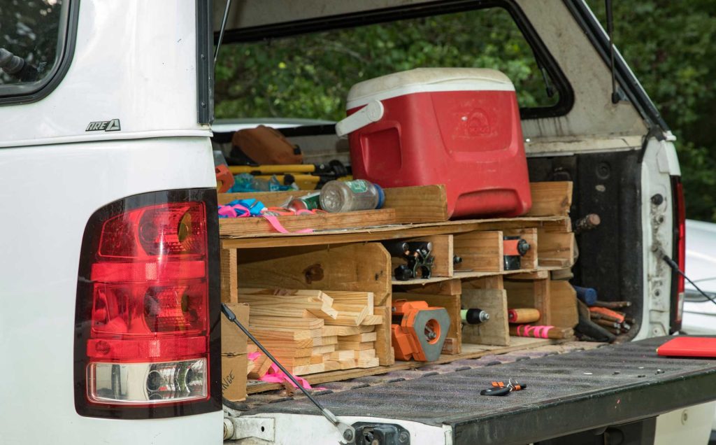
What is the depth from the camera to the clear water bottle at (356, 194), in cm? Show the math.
Edge pixels: (319, 197), (384, 194)
True size across the line of sight ≈ 23.5 cm
Size in the image = √((384 − 319)² + (197 − 194)²) = 65 px
Focal length ≈ 1000 px
Distance from the camera = focal length × true size / size in the image = 1000 × 23.5 / 65 = 361.5 cm
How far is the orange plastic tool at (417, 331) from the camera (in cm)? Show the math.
Edge pixels: (420, 300), (420, 362)
True size across the line of sight ≈ 20.7 cm
Size in the image = 362 − 300 = 62 px
Distance from the camera = focal length × true size / size in the image = 1000 × 20.7 / 62 = 333.9 cm
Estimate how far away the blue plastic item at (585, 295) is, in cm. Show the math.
Edge pixels: (576, 294), (597, 294)
True size across the line of sight ≈ 8.4 cm
Size in the image = 597 − 576 = 21 px
Distance from the camera = focal length × true size / size in the image = 1000 × 8.4 / 21 = 400.0 cm
